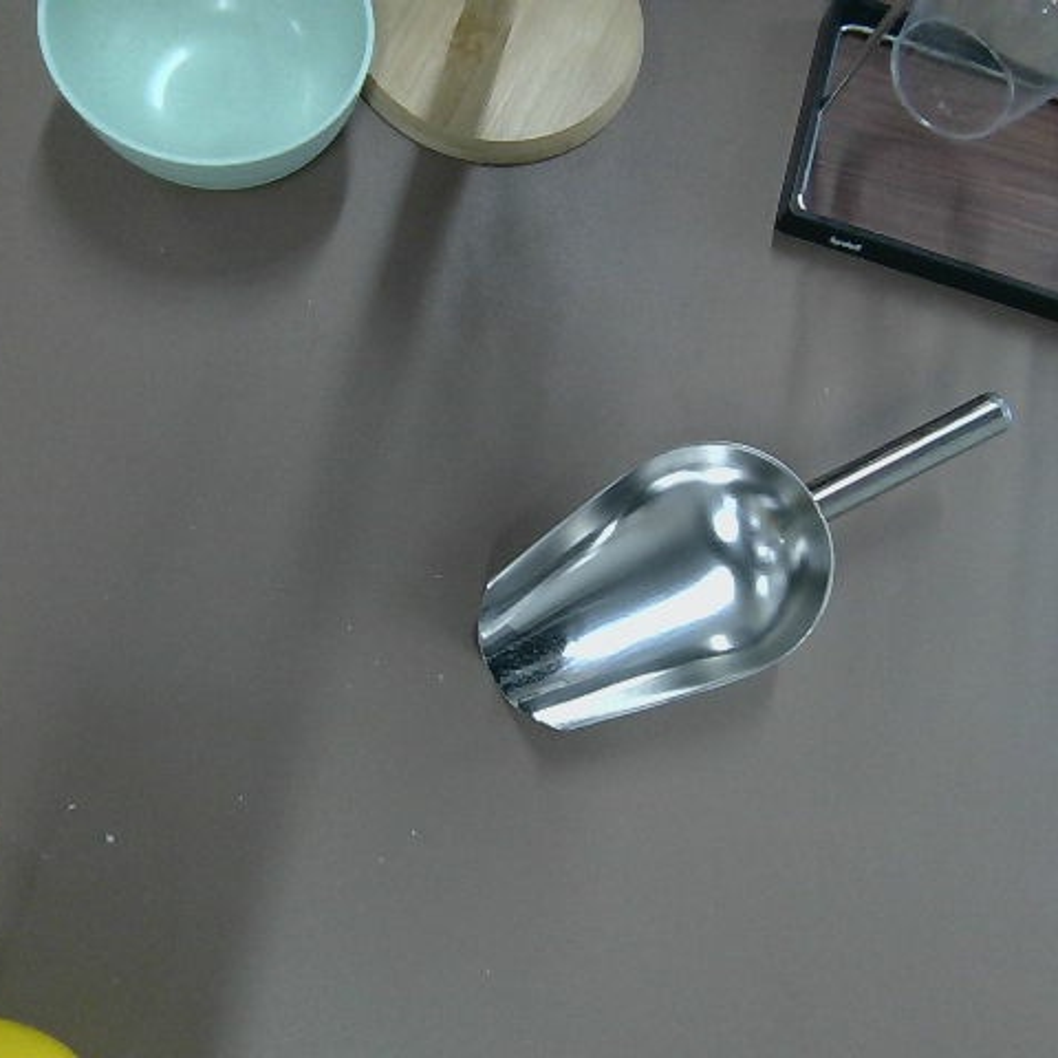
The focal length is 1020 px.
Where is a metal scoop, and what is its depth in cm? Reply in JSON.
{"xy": [688, 574], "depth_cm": 42.5}
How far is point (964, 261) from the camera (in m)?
0.50
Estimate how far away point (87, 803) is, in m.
0.40
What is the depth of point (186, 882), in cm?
39.7
